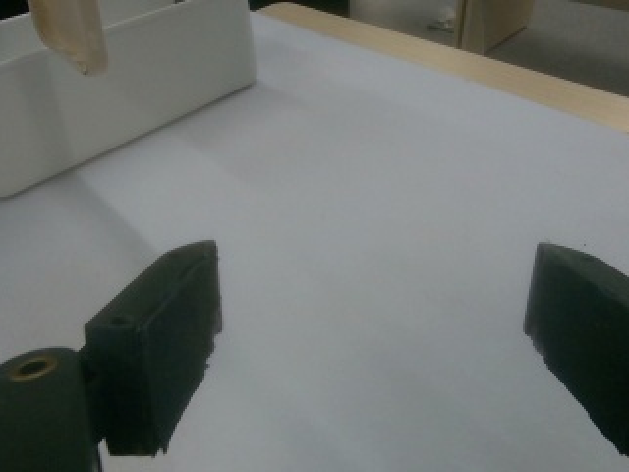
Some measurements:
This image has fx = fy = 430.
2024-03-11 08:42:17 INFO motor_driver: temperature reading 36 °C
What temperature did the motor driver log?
36 °C
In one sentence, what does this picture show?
A robot gripper's two dark jaws are held open over a mostly bare white surface, with part of a white container at the upper left.
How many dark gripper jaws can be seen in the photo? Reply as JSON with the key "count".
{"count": 2}
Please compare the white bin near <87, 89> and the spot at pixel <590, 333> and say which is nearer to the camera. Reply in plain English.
Pretty sure it's the spot at pixel <590, 333>.
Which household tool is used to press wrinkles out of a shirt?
An iron
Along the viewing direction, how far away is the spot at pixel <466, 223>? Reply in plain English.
Approximately 27.8cm.
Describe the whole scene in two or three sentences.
A pale, mostly empty surface with a light wood-coloured edge fills most of the view. A white container sits at the upper left, with a tan object partly visible in front of it at the top. Dark gripper fingers reach in from the lower left and the right.
